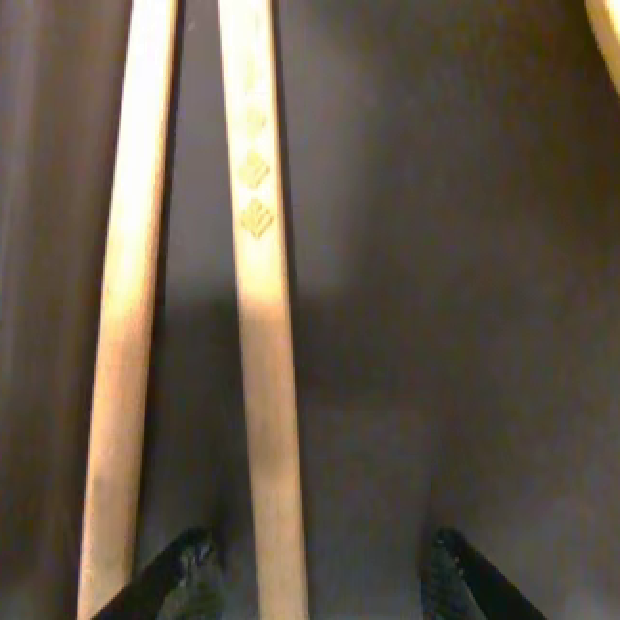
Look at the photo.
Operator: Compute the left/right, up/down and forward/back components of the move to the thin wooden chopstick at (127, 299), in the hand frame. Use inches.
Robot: 1.0 inches left, 1.5 inches up and 0.6 inches forward
